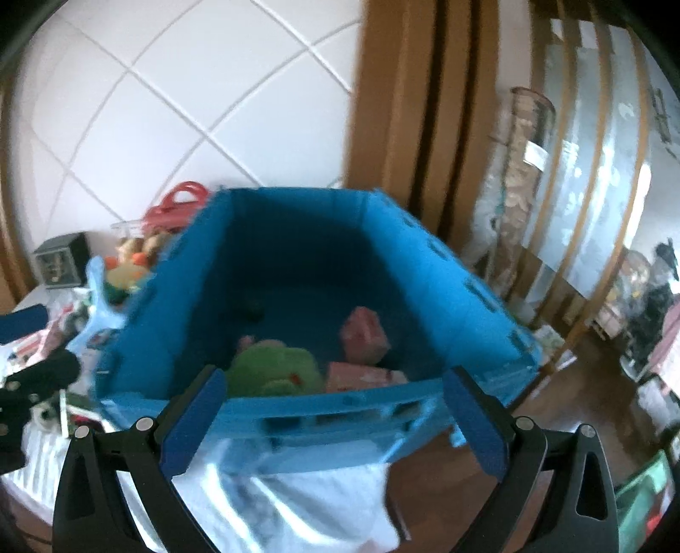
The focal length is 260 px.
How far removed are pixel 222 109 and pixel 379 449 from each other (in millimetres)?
885

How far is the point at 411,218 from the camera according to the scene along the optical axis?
1.457 ft

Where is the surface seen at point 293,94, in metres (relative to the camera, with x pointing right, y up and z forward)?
(-0.127, 0.586, 0.616)

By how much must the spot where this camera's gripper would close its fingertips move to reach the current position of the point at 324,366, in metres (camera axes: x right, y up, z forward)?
(-0.024, -0.120, 0.401)

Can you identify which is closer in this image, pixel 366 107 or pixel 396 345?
pixel 396 345

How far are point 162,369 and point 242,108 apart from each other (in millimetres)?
738

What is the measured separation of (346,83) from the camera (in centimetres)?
62.6

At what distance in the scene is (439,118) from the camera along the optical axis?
0.62m

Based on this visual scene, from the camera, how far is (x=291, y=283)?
2.370 feet

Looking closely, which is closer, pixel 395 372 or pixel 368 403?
pixel 368 403

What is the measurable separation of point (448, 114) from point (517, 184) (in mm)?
422

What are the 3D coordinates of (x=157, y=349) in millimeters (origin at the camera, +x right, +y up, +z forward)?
(-183, -61, 220)

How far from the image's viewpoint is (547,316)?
0.95 metres

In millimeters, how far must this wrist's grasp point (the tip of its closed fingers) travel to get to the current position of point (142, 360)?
191

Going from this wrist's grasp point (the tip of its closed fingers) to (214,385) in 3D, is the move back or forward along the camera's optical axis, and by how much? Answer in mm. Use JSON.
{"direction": "back", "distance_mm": 35}

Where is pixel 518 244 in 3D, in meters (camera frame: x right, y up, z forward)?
(0.773, 0.195, 0.901)

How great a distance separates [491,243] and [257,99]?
3.152 feet

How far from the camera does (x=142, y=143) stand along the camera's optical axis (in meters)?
0.56

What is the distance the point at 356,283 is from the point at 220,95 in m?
0.70

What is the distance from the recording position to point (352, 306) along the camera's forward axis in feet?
2.28

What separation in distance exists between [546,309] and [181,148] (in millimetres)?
1572

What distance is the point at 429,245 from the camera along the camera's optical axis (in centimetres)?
38.4

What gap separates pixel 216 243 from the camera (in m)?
0.47

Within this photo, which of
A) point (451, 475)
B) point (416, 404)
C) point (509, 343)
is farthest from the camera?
point (451, 475)

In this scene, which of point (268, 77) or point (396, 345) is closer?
point (396, 345)

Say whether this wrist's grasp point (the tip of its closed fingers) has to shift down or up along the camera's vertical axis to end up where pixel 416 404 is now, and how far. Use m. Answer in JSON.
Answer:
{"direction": "down", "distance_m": 0.053}

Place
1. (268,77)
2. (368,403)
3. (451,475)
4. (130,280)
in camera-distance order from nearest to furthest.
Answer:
(368,403)
(451,475)
(130,280)
(268,77)
